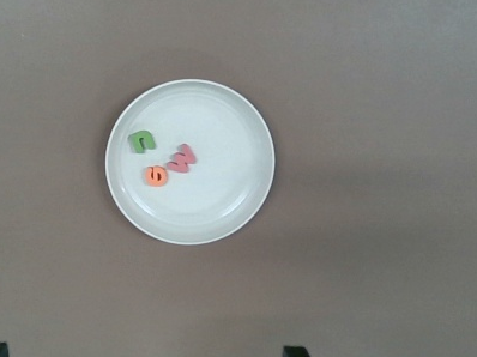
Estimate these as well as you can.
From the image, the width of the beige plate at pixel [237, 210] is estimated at 19.8 centimeters.
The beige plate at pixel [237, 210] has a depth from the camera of 57.0 centimeters.
